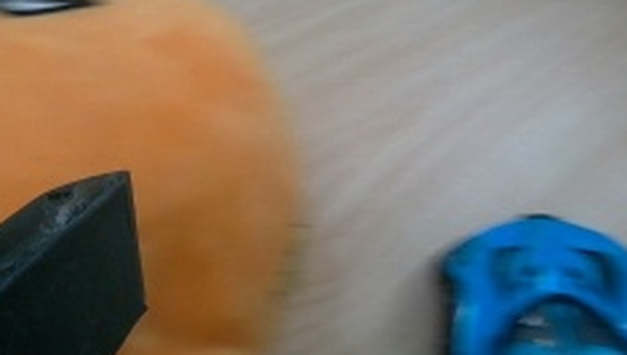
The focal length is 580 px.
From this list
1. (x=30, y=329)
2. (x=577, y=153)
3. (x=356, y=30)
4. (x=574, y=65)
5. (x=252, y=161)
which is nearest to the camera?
(x=30, y=329)

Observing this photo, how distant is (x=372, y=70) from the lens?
9.67 inches

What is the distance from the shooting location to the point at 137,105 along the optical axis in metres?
0.13

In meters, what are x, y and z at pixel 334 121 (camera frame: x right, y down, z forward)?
(0.009, -0.023, 0.234)

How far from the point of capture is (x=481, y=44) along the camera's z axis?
0.25 meters

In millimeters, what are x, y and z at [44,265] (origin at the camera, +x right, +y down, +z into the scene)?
(-30, 10, 68)

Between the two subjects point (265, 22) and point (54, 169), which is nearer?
point (54, 169)

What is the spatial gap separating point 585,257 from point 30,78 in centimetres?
15.6

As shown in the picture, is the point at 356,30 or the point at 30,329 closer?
the point at 30,329

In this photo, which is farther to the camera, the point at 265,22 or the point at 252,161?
the point at 265,22

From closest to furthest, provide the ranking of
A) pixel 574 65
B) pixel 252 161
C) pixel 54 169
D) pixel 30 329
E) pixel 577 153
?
pixel 30 329 → pixel 54 169 → pixel 252 161 → pixel 577 153 → pixel 574 65

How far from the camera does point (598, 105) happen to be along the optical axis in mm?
225

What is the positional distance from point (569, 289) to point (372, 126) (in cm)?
9.9

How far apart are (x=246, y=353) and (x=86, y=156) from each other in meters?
0.06

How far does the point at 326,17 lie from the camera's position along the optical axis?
0.27 m

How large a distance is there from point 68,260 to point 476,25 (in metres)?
0.22

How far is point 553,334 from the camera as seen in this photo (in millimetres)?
156

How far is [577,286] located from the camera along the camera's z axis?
0.540ft

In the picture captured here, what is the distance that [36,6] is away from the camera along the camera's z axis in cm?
13.8

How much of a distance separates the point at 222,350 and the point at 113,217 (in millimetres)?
66

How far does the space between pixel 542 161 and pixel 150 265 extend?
155mm

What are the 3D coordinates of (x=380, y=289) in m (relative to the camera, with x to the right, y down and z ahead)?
(0.023, 0.038, 0.195)

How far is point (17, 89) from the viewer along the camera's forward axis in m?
0.12
